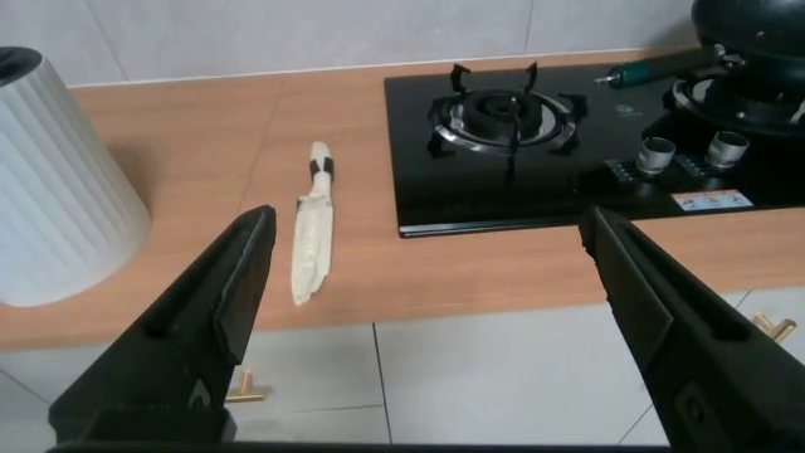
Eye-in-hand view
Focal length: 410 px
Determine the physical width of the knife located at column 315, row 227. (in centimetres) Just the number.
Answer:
3.6
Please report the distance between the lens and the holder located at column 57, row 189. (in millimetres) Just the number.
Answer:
362
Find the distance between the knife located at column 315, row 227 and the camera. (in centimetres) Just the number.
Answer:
40.9
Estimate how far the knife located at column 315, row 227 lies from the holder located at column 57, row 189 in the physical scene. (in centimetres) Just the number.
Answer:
22.7
